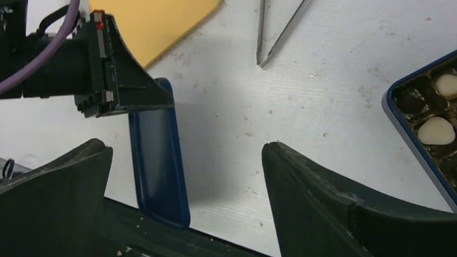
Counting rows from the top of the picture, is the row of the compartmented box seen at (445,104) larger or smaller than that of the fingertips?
Smaller.
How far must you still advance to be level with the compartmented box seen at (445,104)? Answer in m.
Around 0.14 metres.
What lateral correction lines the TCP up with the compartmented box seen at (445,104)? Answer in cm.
28 centimetres right.
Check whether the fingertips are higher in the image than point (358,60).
No.
